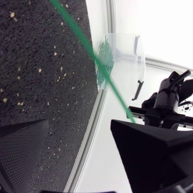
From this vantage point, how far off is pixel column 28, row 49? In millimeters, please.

107 millimeters.

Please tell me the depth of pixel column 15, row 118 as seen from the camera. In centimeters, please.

10.8 centimeters.

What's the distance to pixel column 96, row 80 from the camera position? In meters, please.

0.453 meters.

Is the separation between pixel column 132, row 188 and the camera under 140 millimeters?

Yep.

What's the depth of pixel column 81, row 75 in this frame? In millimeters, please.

285 millimeters.

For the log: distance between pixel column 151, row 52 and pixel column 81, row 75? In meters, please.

0.629 meters.

